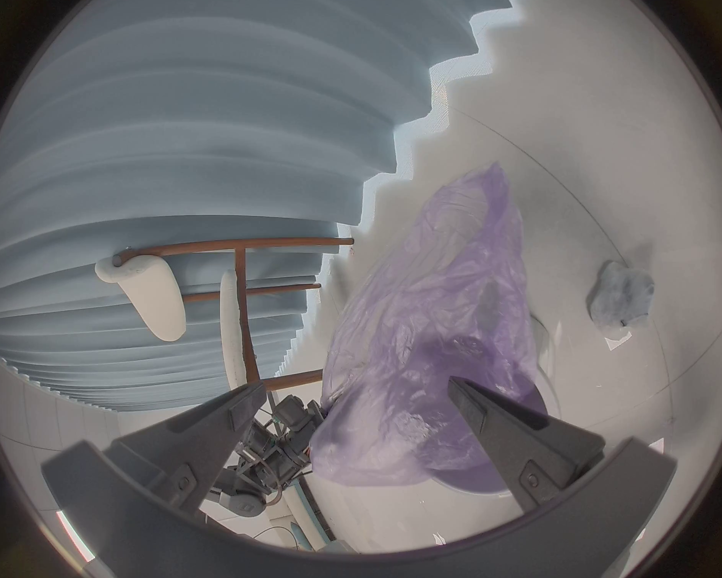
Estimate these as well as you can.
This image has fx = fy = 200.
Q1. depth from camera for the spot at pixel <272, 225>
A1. 53.8 cm

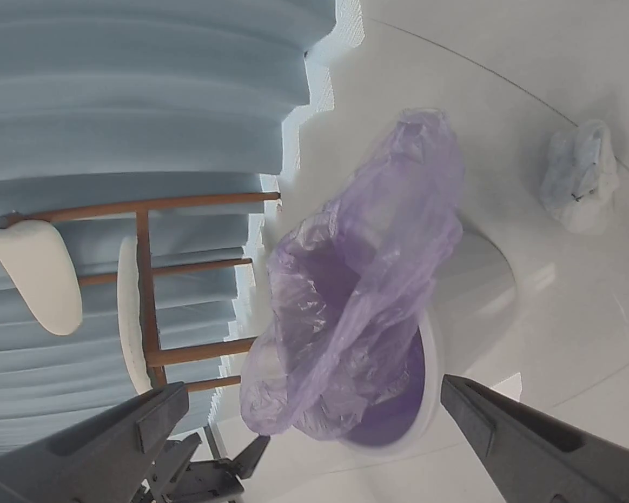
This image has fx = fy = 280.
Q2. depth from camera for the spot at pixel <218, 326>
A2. 128.8 cm

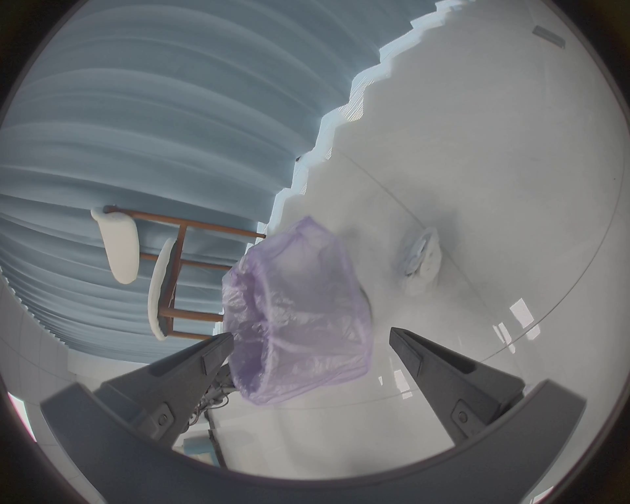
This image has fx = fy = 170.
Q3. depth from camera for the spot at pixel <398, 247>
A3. 30.7 cm

